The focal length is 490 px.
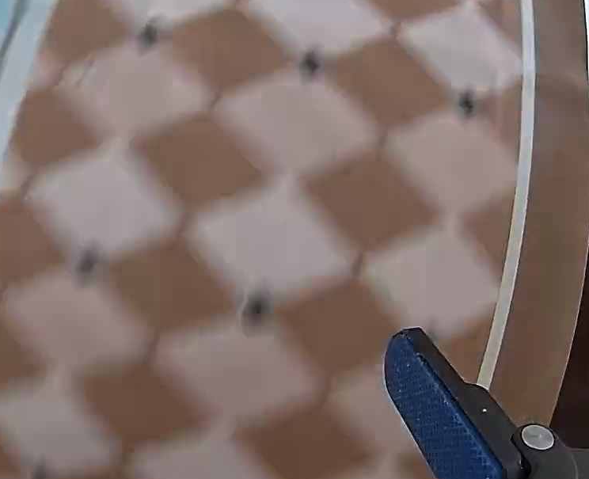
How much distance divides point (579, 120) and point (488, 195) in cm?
8.5

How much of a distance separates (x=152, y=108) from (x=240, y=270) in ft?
0.317

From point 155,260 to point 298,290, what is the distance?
0.241 ft

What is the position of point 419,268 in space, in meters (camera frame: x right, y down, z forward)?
(0.066, 0.015, 0.248)

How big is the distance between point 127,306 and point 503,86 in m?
0.240

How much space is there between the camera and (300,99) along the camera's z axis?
24.9cm

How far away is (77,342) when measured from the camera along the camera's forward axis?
9.17 inches

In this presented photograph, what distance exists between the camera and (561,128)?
0.842 ft

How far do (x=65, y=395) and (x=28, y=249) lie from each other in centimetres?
8.2

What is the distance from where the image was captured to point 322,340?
24.3 cm

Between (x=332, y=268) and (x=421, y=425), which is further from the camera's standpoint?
(x=332, y=268)

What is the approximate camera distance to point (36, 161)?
0.235m

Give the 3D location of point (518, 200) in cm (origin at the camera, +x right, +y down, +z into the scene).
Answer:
(12.7, -1.8, 25.3)

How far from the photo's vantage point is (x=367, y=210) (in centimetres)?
24.8

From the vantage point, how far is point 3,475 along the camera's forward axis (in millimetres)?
226

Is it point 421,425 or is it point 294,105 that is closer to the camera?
point 421,425

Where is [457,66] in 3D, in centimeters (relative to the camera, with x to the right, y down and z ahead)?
(9.7, -9.4, 25.6)

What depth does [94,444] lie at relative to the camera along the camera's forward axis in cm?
23.2

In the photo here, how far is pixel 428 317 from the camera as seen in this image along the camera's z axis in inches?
9.73

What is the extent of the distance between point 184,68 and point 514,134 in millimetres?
189
